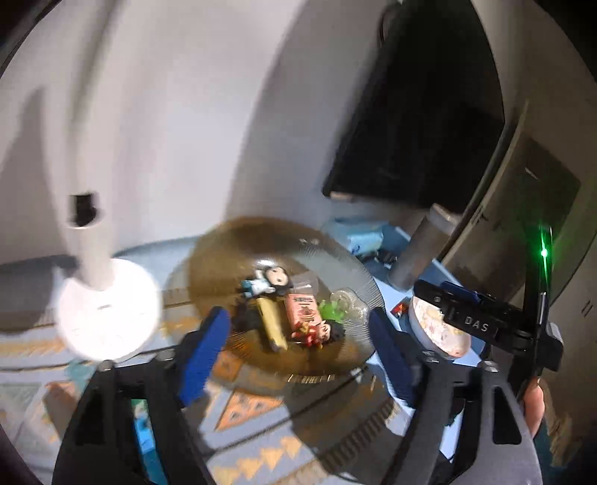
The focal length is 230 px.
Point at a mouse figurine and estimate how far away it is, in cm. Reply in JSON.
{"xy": [271, 280], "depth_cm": 32.5}
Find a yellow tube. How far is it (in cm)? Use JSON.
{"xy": [271, 325], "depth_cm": 27.9}
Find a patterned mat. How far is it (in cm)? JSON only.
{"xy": [246, 407], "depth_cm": 20.2}
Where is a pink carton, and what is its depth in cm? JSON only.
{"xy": [303, 312], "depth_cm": 31.1}
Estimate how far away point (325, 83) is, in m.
0.28
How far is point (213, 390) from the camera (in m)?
0.20
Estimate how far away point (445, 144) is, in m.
0.38
